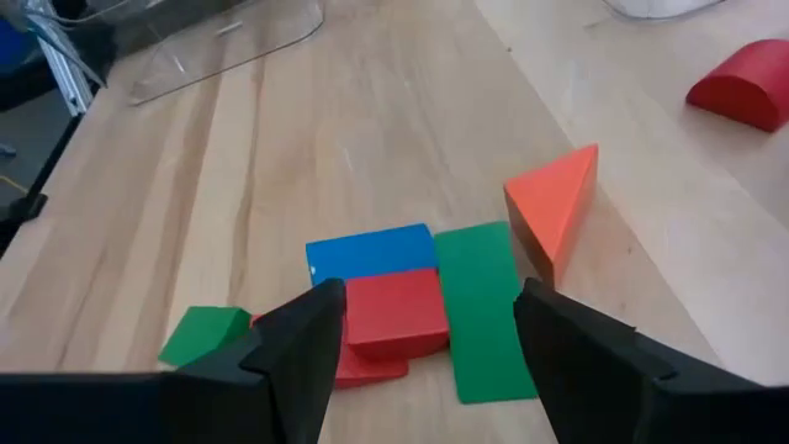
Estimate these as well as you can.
Q1. If a laser pointer's dot moved from the red block at x=392, y=310 to the orange wedge at x=555, y=204 on a screen displaying this picture, would it travel right or left? Format: JSON
A1. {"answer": "right"}

Q2. If a crop box centered on the blue block at x=371, y=252 were slid until it was centered on the orange wedge at x=555, y=204, would it slide left or right? Format: JSON
A2. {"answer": "right"}

